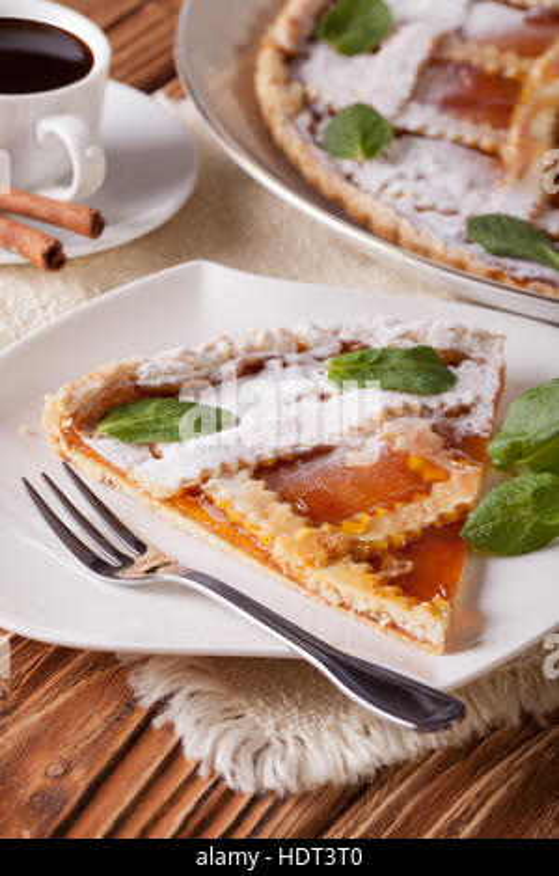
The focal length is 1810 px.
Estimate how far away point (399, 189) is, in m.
0.638
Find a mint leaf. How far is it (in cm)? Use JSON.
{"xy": [161, 422], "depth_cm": 51.8}
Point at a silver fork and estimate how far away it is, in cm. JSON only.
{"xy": [321, 655], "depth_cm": 45.3}
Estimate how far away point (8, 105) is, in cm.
60.0
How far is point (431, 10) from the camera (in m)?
0.740
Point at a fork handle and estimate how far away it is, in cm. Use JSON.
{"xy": [343, 668], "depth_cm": 45.1}
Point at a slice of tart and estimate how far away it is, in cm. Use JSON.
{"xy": [306, 455], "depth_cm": 51.7}
